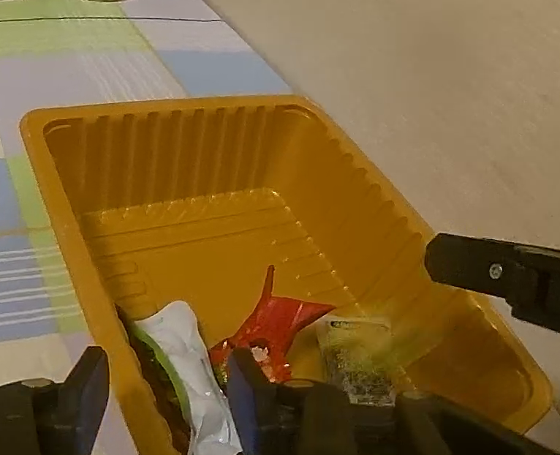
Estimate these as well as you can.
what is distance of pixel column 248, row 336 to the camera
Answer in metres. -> About 0.26m.
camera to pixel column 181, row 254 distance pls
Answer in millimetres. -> About 335mm.
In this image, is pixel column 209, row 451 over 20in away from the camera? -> No.
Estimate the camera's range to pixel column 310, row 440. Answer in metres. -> About 0.08m.
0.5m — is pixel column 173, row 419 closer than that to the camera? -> Yes.
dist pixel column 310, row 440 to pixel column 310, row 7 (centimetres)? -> About 49cm.
